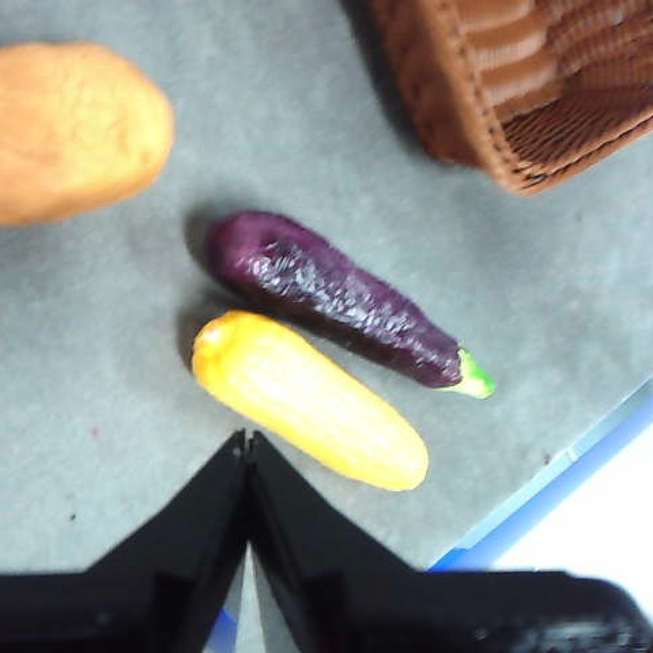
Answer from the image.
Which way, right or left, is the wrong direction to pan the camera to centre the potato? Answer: Right
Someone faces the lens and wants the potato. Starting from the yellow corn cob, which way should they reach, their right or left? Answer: Right
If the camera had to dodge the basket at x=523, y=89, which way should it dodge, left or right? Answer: Left
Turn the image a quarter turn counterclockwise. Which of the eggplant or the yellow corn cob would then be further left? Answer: The eggplant
